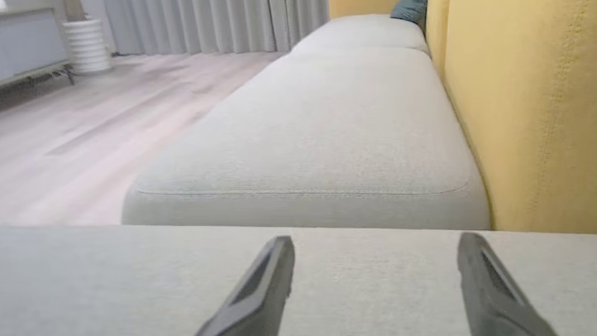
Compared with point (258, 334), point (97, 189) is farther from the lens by 5 ft.
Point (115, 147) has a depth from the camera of 6 ft.
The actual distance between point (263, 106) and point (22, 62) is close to 8 ft.
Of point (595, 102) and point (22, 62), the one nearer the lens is point (595, 102).
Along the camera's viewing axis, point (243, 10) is 12 ft out.
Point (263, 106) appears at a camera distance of 3 ft.
